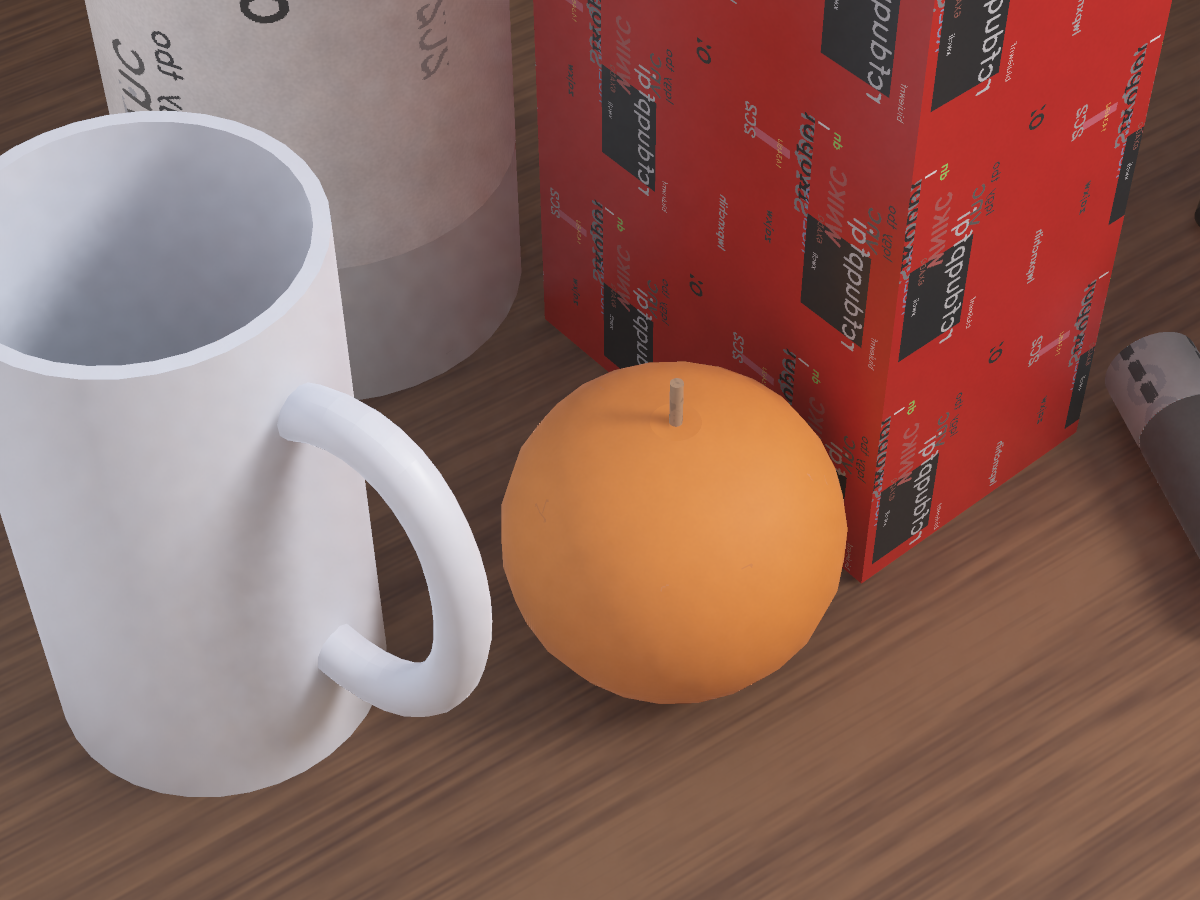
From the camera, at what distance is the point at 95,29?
0.45m

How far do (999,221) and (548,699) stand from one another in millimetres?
128

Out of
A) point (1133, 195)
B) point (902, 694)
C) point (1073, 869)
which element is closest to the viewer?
point (1073, 869)

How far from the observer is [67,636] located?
393 millimetres

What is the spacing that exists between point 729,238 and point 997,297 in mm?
53

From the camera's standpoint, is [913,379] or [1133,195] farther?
[1133,195]

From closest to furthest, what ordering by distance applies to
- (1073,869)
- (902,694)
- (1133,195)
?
1. (1073,869)
2. (902,694)
3. (1133,195)

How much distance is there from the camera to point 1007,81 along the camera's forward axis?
37.6cm

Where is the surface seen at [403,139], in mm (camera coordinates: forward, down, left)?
(444, -63, 40)

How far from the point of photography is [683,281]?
450 mm

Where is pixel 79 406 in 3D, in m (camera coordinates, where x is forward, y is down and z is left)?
(0.341, -0.007, 0.081)

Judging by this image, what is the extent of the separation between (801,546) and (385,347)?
0.12 meters

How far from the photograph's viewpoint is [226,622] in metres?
0.38

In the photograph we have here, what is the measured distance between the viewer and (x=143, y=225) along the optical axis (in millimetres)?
395

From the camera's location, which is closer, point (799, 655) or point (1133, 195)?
point (799, 655)

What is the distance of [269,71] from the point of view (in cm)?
42.3

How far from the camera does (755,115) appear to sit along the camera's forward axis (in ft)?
1.31

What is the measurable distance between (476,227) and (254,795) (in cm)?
13.4

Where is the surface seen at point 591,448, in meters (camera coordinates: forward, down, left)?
(0.401, 0.000, 0.002)

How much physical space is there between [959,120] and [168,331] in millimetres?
153

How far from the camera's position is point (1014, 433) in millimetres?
461

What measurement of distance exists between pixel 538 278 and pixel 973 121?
0.16m

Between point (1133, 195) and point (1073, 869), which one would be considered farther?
point (1133, 195)
